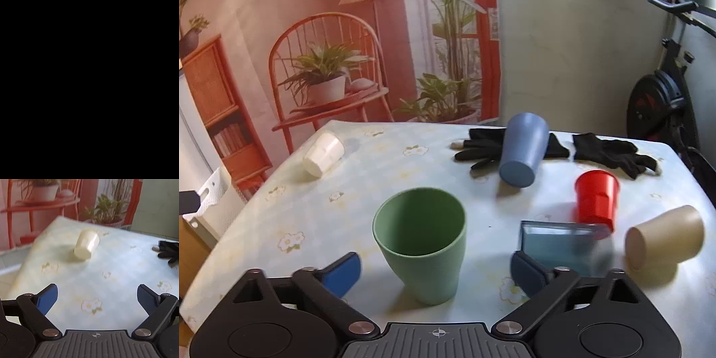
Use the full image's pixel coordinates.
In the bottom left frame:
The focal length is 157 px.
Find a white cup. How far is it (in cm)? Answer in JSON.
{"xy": [86, 247], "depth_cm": 39.5}
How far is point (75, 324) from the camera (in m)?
0.273
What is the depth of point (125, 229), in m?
1.249
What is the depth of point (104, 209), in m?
1.032
